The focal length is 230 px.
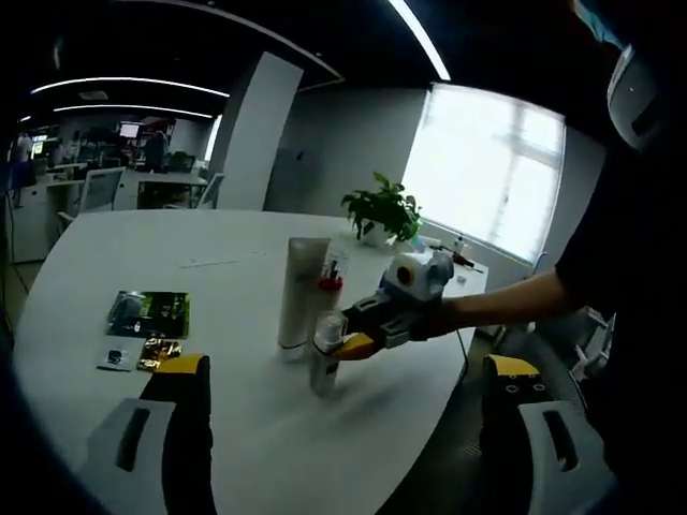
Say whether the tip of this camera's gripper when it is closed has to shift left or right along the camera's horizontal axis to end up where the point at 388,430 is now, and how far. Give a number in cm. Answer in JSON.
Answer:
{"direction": "right", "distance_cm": 5.4}

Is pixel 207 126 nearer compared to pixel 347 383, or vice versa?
pixel 347 383

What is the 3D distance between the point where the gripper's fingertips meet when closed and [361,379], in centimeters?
22.8

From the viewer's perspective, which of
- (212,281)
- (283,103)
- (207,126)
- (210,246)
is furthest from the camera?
(207,126)

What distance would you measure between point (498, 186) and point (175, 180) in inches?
133.91

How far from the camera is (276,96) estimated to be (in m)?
2.364

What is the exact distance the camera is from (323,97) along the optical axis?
10.141ft

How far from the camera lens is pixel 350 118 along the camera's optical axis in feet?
9.377

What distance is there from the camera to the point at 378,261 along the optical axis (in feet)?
3.039

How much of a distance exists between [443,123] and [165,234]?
9.160 ft

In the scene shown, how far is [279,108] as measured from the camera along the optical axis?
250.0 cm

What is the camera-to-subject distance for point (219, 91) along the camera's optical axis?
3383 millimetres

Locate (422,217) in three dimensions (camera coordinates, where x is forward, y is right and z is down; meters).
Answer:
(2.482, 0.851, -0.460)

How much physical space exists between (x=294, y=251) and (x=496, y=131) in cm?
270.1

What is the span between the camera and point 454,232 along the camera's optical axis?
2239mm

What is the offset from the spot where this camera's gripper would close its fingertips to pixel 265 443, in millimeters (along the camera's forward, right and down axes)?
(45, -85, 148)

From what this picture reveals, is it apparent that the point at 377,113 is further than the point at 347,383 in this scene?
Yes

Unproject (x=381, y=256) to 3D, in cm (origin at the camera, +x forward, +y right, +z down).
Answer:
(99.5, 14.8, -0.2)

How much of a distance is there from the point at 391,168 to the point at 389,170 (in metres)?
0.030

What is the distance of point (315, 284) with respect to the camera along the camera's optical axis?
0.278 meters

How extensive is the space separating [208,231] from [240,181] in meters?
2.326

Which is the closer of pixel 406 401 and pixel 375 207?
pixel 406 401

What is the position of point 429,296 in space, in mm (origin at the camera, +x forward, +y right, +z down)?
(277, 106, 51)

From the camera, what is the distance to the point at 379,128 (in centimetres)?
263.1

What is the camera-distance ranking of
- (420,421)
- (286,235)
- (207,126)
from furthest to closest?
(207,126) > (286,235) > (420,421)

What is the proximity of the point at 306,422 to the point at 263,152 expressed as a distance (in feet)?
10.287

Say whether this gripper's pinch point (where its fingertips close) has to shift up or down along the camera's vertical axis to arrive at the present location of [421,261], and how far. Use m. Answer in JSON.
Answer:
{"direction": "up", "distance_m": 0.046}
